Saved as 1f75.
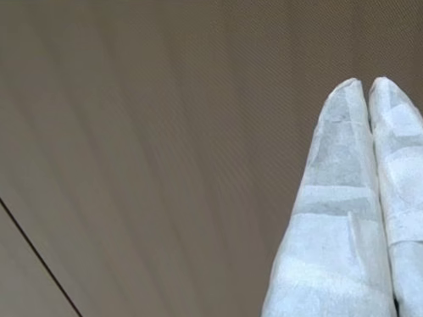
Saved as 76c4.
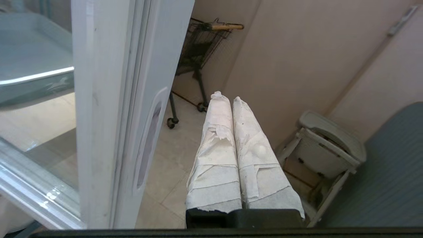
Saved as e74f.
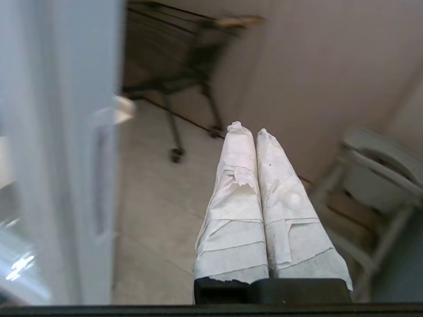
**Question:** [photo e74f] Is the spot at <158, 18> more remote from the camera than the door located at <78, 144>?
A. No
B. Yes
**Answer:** B.

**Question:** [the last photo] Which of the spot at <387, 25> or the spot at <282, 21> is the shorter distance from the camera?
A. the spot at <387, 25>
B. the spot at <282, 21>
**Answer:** A.

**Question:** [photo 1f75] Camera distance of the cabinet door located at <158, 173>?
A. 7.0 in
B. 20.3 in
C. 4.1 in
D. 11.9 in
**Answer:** B.

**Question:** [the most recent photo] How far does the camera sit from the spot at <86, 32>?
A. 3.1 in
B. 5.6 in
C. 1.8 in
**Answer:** B.

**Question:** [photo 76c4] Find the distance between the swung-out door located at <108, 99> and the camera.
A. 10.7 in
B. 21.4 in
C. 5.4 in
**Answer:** C.

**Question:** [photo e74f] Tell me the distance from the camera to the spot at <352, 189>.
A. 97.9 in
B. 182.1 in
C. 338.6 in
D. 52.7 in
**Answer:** D.

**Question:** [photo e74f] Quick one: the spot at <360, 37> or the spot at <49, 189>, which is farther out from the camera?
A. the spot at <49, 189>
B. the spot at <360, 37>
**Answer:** B.

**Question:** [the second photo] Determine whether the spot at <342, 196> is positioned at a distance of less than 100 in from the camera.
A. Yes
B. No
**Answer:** A.

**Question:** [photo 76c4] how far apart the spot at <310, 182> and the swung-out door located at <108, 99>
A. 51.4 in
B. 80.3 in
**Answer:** B.

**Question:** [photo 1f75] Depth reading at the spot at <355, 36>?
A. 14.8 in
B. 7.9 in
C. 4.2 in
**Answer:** A.

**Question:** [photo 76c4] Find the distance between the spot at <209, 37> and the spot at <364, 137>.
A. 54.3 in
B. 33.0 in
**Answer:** A.

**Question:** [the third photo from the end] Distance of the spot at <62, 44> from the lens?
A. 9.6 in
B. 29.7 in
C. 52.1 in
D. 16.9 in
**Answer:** D.

